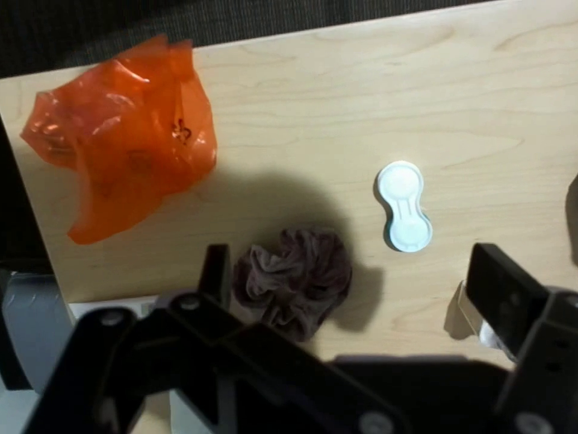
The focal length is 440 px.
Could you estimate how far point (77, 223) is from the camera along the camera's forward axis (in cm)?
28.4

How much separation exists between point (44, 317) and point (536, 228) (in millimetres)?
1055

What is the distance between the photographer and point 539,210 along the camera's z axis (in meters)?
0.324

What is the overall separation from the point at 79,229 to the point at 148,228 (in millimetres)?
66

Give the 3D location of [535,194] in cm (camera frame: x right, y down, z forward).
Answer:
(17.3, -1.6, 32.0)

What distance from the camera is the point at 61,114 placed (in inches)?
11.65

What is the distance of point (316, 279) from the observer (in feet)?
1.077

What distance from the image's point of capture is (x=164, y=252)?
349mm

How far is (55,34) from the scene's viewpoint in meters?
1.005

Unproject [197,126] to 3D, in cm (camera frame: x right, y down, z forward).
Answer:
(-6.4, -6.3, 30.6)

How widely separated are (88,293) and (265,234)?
161 mm

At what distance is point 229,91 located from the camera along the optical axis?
30.4 cm

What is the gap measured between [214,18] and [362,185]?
0.817m

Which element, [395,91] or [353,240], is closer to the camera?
[395,91]

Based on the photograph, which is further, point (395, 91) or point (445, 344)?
point (445, 344)

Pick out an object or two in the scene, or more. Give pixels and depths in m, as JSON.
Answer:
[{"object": "maroon scrunchie", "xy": [297, 280], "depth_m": 0.311}, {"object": "orange plastic bag", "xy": [134, 138], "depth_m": 0.290}]

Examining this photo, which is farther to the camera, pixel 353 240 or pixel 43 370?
pixel 43 370

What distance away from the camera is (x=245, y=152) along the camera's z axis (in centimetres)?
31.8
